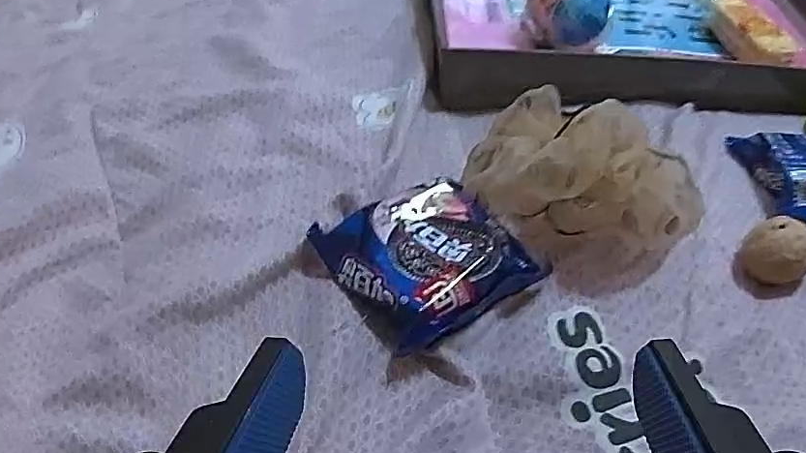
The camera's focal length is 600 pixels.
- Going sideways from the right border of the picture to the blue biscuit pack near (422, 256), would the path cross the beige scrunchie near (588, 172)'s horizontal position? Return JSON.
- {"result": "yes"}
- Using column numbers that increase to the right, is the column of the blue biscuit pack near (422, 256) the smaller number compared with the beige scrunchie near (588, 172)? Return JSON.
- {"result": "yes"}
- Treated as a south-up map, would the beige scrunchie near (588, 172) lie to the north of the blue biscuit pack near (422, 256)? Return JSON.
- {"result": "no"}
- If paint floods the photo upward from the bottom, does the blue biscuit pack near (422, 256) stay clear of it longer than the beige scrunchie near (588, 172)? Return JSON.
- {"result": "no"}
